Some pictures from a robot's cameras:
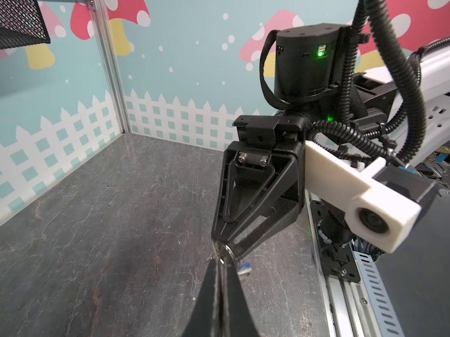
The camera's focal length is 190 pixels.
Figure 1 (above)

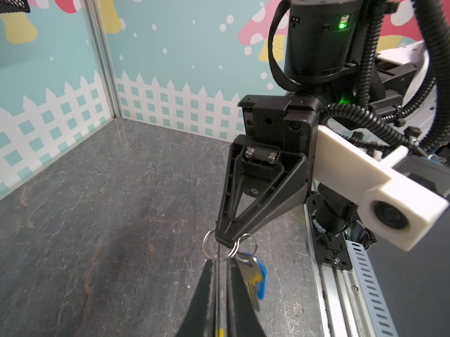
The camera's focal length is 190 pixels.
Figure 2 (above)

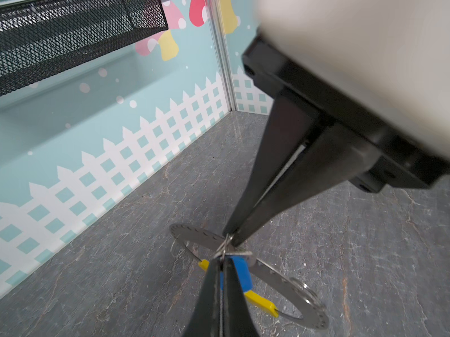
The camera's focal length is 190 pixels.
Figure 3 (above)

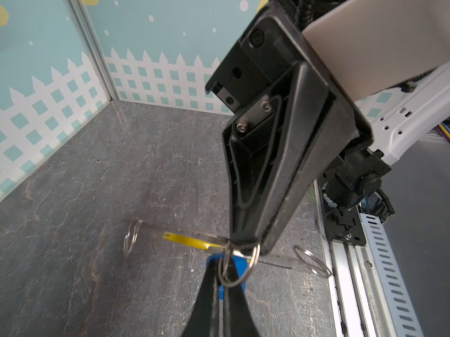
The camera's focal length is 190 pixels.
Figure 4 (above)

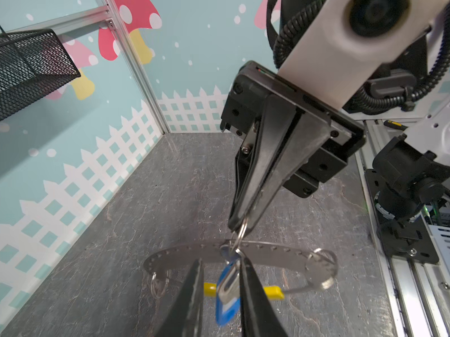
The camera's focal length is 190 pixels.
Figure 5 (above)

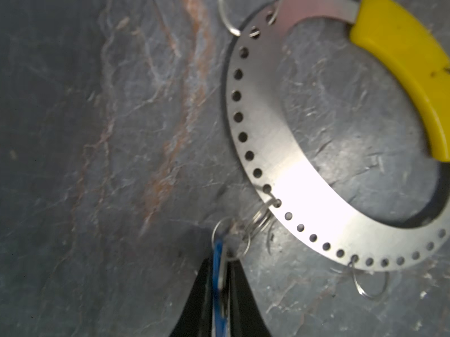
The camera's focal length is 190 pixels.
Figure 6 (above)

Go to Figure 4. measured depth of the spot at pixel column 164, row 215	40.6 centimeters.
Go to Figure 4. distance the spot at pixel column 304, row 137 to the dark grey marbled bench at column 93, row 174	53.6 centimeters.
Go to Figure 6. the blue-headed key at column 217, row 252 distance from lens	9.3 centimeters.
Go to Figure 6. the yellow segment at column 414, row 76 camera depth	8.2 centimeters.
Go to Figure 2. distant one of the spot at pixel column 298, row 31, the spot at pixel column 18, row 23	The spot at pixel column 18, row 23.
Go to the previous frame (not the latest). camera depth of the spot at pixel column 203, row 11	52.9 centimeters.
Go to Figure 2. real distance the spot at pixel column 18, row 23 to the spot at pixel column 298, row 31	63.1 centimeters.
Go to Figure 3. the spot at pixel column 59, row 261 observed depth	44.1 centimeters.
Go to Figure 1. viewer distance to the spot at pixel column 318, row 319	34.3 centimeters.
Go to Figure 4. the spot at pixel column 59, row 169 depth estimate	47.7 centimeters.
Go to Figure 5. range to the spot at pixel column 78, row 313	38.9 centimeters.
